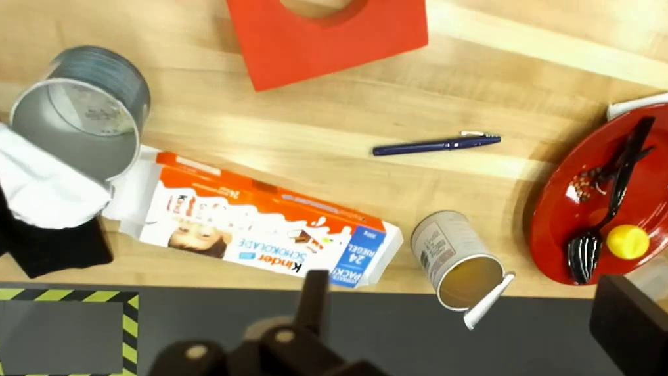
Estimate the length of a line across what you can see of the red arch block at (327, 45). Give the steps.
Physical span ≈ 14.9 cm
Opposite edges: (241, 45), (424, 45)
Span in the image = 424 − 241 = 183 px
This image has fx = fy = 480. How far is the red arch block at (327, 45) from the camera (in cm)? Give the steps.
Distance = focal length × physical span / span in the image = 480 × 14.9 / 183 = 39.1 cm
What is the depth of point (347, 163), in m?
0.488
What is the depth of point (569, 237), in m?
0.635
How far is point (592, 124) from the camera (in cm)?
55.2
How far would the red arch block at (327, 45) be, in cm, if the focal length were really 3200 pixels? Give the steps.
Distance = focal length × physical span / span in the image = 3200 × 14.9 / 183 = 260.5 cm
